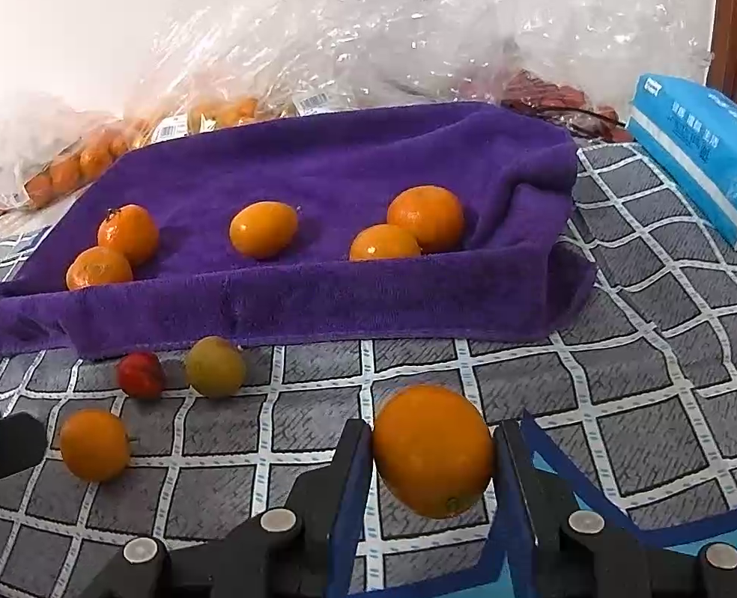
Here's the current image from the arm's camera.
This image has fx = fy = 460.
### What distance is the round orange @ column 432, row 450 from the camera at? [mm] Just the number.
98

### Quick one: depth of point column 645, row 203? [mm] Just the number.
255

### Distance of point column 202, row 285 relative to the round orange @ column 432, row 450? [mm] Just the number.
147

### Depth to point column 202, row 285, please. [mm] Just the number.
205

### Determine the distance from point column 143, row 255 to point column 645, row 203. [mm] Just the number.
329

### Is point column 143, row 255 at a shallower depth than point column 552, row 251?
Nope

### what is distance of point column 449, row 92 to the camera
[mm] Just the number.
365

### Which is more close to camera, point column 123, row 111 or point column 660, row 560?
point column 660, row 560

